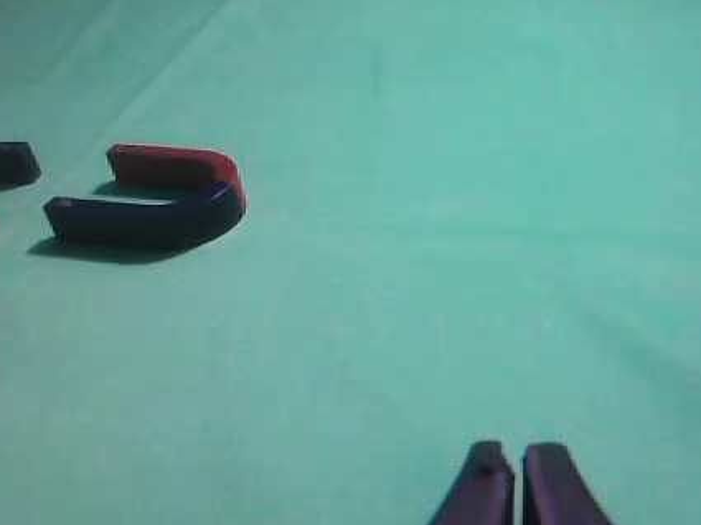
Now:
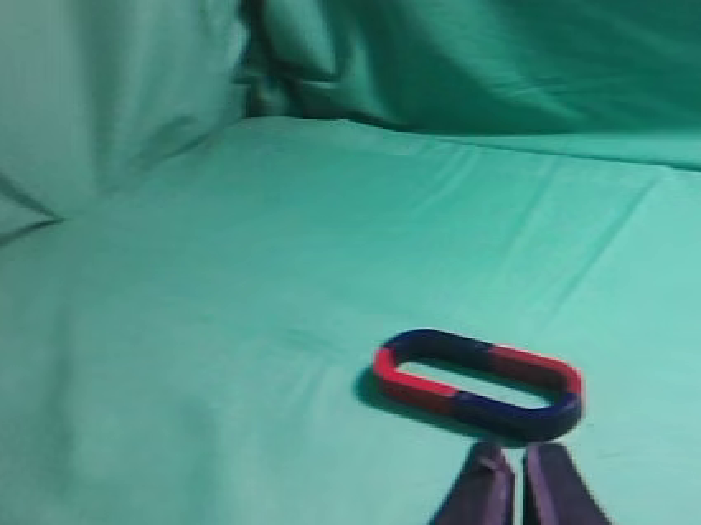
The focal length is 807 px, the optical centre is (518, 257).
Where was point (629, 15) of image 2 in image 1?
out of view
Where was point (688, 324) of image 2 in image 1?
[297, 102]
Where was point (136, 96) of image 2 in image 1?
out of view
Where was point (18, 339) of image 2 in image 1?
out of view
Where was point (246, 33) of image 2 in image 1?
out of view
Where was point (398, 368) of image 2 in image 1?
out of view
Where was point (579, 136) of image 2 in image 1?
out of view
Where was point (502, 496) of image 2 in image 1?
on the gripper
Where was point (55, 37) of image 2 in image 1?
out of view
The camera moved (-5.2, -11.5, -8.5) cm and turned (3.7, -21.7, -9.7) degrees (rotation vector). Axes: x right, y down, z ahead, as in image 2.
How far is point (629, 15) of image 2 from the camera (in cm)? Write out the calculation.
Match in image 1: out of view, so can't triangulate
Depth ~ 77.5 cm
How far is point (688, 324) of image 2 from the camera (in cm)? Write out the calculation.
Match in image 1: (297, 102)
Lens distortion: small
Without the rotation = (297, 102) rotated by (-3.7, 21.7, 9.7) degrees = (631, 151)
Parallax in y = 151 - 324 = -173 px
Pixels from centre = 151 - 257 = -106 px
Depth = (focal length * move down - pixels from centre * move ahead) / parallax = (807 * (-11.5) - (-106) * (-8.5)) / (-173) = (-9280.5 - 901) / (-173) = -10181.5 / (-173) = 58.9 cm
